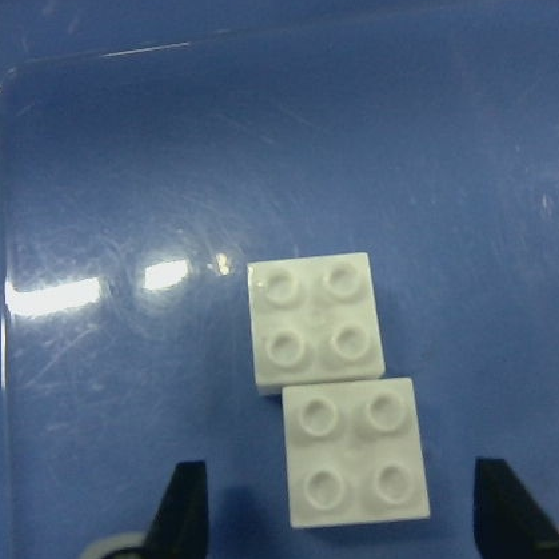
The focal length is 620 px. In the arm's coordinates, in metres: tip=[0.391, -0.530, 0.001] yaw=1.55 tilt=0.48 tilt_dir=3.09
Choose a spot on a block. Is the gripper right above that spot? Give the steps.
Block: at (354, 459)
Where the gripper would land: (340, 493)
Offset right in the image ≈ 0.002 m
Offset up in the image ≈ 0.006 m
Image right, in the arm's axes = (cos(yaw), sin(yaw)) = (cos(1.55), sin(1.55)) = (0.021, 1.000)
Image up, in the arm's axes = (-sin(yaw), cos(yaw)) = (-1.000, 0.021)
Move = offset right × image right + offset up × image up = 0.002 × (0.021, 1.000) + 0.006 × (-1.000, 0.021) = (-0.006, 0.002) m
Target = tip + move = (0.391, -0.530) + (-0.006, 0.002) = (0.385, -0.528) m
Distance to move = √((-0.006)² + 0.002²) = 0.006 m
Lined up (within 0.02 m)? 0.006 < 0.02, so yes
